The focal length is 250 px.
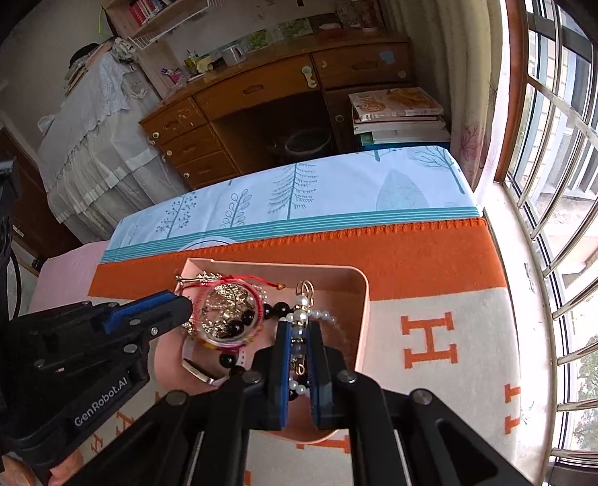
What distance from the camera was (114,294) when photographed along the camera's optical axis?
1.081ft

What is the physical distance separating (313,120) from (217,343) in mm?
1287

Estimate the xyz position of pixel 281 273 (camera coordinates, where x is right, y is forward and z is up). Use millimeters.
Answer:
(-15, 209, -26)

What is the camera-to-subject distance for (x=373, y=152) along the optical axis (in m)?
0.317

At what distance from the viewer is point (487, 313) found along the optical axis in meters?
0.158

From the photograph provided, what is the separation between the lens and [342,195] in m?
0.286

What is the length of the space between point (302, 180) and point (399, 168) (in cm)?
12.9

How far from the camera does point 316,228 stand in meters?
0.270

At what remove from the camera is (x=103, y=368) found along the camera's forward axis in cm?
6.7

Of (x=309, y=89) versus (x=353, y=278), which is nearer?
(x=353, y=278)

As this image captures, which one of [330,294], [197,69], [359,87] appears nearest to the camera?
[330,294]

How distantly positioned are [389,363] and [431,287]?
0.076 meters

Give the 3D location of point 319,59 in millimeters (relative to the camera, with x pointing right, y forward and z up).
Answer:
(70, 671, 634)

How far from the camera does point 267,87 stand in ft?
2.573

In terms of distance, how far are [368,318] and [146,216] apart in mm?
454

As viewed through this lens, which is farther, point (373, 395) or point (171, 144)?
point (171, 144)

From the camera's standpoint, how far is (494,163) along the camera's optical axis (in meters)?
0.417

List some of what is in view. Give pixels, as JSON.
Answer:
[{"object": "pink tray", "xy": [361, 309]}, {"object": "red string bracelet", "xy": [252, 293]}]
